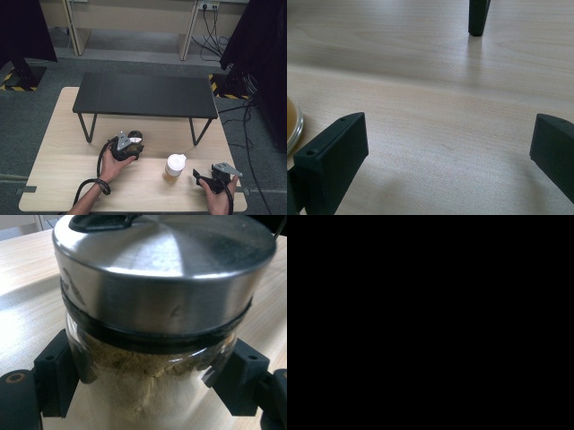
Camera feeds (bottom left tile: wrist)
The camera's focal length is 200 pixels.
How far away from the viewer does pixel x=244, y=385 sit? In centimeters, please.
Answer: 7.7 cm
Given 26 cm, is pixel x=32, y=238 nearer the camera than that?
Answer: no
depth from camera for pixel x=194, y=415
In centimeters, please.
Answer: 15.9 cm
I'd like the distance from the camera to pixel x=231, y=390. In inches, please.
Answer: 3.2 in
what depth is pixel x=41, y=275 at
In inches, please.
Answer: 12.0 in
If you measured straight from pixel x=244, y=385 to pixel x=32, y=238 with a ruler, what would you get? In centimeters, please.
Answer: 50.5 cm
